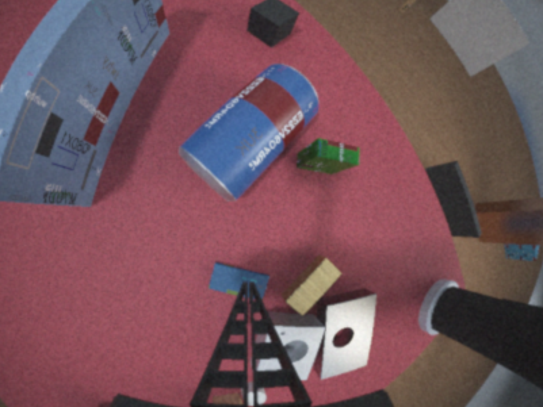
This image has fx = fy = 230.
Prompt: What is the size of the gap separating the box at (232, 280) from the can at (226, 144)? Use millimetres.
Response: 62

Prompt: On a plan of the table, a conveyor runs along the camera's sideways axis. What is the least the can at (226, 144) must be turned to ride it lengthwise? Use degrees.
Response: 48

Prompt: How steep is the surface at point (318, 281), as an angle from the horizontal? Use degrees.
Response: 0

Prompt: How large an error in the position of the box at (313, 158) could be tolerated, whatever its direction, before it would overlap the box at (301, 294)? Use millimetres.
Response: 87

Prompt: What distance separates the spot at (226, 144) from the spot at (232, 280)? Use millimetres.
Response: 130

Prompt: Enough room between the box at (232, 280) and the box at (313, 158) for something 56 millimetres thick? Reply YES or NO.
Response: YES

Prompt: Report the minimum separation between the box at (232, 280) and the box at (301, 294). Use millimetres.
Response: 19

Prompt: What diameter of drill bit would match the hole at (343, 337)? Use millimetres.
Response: 28

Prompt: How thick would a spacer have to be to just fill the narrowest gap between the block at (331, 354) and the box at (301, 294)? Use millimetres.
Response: 10

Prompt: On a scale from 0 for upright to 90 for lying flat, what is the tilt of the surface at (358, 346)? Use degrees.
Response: 89

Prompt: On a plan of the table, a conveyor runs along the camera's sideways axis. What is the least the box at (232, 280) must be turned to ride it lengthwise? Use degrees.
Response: 15

